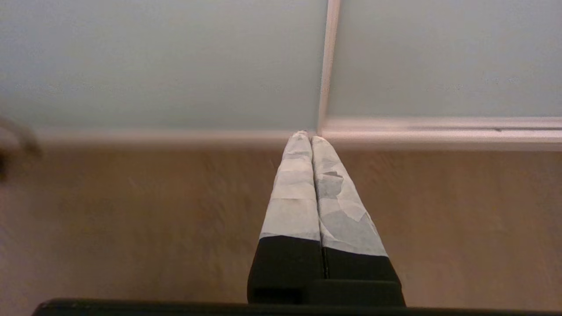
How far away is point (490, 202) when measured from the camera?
0.785 metres

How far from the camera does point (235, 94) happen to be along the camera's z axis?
1.973ft

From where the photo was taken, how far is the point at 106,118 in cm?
74.7

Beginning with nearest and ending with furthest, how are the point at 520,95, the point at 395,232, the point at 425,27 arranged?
the point at 425,27 → the point at 520,95 → the point at 395,232

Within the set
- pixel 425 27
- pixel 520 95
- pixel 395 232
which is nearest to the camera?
pixel 425 27

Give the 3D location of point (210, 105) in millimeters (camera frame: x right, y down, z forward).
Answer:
(-166, -125, 649)

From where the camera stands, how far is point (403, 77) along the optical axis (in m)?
0.516

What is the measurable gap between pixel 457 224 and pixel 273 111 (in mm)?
588

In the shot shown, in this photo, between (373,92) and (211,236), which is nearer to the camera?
(373,92)

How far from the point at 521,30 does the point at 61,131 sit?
109.9cm

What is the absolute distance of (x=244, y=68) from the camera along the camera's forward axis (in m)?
0.516

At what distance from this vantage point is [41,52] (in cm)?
49.6

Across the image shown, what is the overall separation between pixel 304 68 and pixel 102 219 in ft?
2.361

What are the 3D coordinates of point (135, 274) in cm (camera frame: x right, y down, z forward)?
(-39.7, 30.9, 75.5)

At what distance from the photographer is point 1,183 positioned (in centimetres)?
86.1

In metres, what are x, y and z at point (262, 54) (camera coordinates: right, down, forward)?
(-0.035, -0.178, 0.479)

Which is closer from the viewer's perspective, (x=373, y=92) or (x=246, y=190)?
(x=373, y=92)

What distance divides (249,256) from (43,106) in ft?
2.094

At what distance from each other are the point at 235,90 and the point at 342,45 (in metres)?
0.241

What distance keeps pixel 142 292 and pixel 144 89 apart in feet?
1.719

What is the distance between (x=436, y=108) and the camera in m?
0.606

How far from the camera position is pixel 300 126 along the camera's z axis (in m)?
0.714

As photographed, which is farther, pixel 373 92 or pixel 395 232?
pixel 395 232
